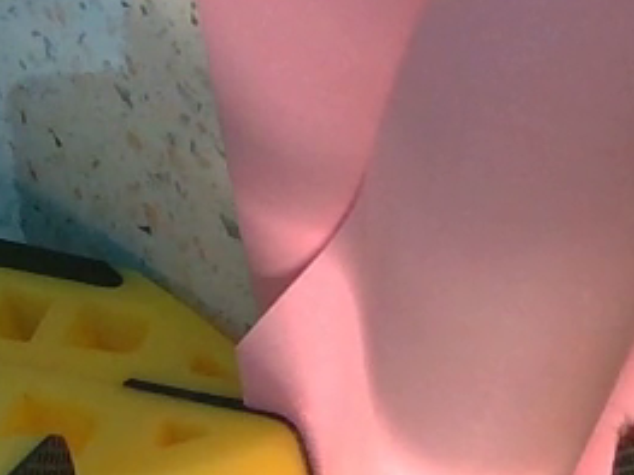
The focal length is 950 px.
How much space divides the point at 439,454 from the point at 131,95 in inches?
2.51

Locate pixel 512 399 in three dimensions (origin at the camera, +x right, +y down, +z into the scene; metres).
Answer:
(0.017, 0.014, 0.084)

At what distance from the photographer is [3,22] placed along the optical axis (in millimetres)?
141

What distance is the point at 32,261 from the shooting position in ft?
0.450

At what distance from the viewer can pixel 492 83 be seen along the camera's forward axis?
0.073 m

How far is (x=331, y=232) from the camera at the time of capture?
105 mm

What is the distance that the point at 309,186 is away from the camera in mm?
105

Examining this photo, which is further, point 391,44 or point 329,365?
point 329,365

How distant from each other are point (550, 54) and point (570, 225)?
0.014 metres

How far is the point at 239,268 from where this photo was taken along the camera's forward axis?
125mm

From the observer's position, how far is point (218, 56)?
107mm

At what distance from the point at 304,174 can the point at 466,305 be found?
0.098 feet

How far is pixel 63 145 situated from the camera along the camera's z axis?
0.144m

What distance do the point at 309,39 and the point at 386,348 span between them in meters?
0.032

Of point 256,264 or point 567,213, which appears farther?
point 256,264

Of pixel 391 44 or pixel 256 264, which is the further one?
pixel 256 264

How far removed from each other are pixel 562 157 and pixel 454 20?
0.014 metres

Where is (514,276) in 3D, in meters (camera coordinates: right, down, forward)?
(0.016, 0.003, 0.078)

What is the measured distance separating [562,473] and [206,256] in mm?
58

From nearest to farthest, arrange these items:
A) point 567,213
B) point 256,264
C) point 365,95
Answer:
point 567,213
point 365,95
point 256,264

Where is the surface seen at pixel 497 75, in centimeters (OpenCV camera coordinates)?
(1.4, -1.3, 7.3)

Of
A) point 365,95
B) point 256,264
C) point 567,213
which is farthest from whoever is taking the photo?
point 256,264

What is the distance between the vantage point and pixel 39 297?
0.430ft
